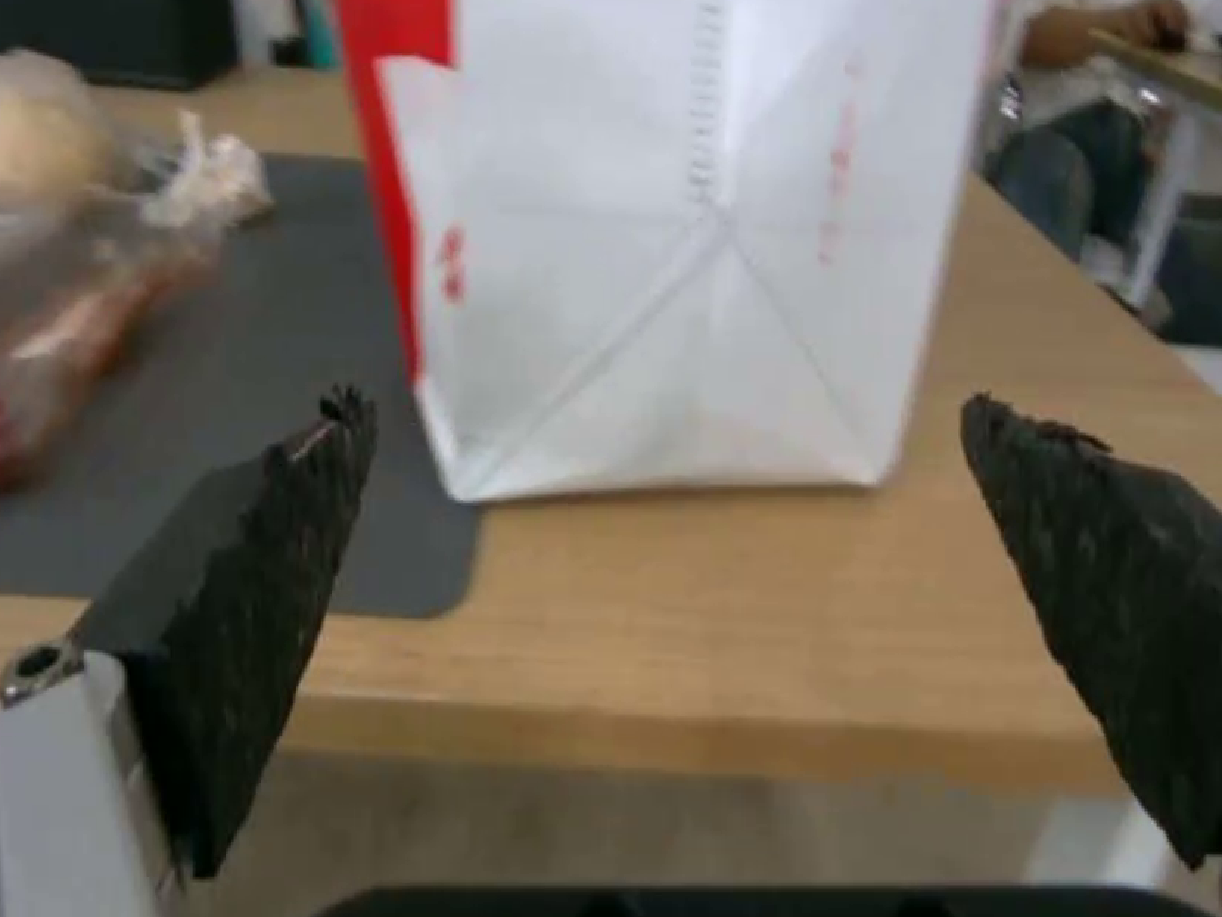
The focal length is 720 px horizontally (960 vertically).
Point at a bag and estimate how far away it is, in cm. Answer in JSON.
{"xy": [689, 167], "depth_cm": 26.1}
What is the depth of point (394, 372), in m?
0.370
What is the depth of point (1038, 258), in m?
0.528
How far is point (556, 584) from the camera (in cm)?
27.5
